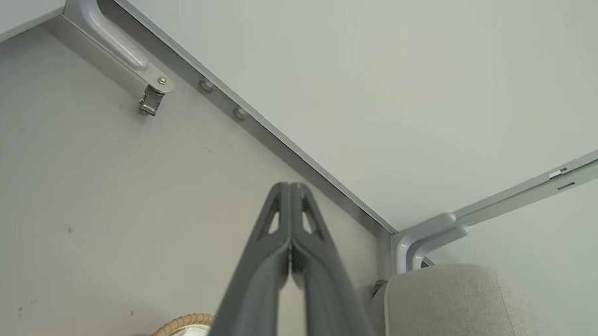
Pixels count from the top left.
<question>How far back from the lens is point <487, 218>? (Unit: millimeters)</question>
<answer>roughly 854 mm</answer>
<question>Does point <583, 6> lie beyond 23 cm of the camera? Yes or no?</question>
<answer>yes</answer>
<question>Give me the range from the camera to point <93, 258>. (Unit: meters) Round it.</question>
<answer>roughly 0.44 m</answer>
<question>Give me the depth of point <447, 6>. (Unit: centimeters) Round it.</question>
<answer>roughly 54 cm</answer>
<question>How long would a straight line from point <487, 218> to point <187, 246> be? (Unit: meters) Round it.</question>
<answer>roughly 0.75 m</answer>
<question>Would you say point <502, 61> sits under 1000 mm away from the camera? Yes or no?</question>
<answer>yes</answer>
